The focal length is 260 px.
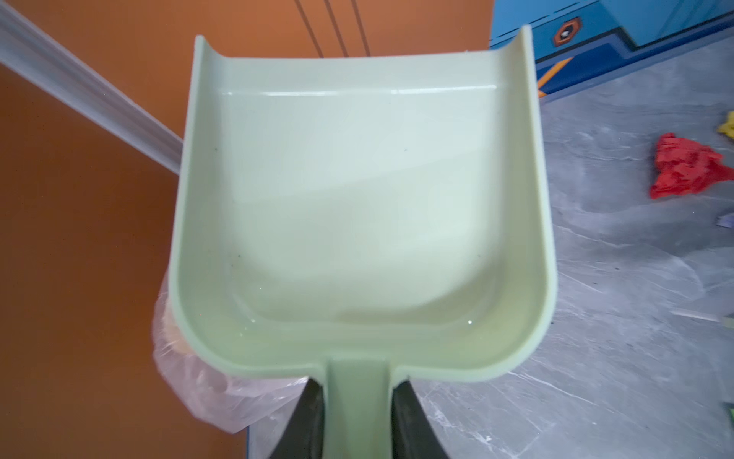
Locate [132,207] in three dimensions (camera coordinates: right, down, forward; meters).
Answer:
(-0.370, -0.026, 0.420)

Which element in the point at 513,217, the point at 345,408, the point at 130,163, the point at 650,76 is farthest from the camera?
the point at 650,76

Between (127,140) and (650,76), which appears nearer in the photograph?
(127,140)

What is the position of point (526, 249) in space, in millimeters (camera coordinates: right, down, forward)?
(56, 8, 86)

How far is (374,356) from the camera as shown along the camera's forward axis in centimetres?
7.7

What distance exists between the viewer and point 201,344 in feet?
0.254

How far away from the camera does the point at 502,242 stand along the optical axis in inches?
3.87

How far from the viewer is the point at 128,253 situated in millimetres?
397

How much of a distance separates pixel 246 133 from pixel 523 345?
0.410ft

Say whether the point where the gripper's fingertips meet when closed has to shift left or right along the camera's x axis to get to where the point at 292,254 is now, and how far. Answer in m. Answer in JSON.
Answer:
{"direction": "left", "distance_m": 0.027}

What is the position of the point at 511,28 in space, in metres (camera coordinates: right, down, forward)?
(0.260, -0.311, 0.435)

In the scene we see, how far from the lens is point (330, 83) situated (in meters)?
0.114

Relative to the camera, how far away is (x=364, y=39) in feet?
1.356

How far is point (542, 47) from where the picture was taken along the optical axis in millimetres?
473

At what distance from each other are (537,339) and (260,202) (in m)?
0.109

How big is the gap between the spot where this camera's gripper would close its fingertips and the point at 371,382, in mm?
21

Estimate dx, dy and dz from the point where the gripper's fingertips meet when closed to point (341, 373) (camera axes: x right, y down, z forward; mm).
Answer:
(-4, -10, -18)

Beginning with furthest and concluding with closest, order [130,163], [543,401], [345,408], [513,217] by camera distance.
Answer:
[130,163]
[543,401]
[513,217]
[345,408]

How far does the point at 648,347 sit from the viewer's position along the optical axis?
1.161 ft

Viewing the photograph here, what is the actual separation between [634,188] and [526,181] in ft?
1.724

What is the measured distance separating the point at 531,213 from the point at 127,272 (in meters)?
0.514

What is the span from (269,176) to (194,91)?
3.9cm

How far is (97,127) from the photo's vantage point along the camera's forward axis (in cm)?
39.9

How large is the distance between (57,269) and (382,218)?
434 millimetres

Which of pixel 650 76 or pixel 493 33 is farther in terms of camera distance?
pixel 650 76

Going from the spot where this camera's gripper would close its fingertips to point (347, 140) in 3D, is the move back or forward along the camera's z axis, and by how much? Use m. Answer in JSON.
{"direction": "forward", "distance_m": 0.021}

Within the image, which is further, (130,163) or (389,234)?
(130,163)
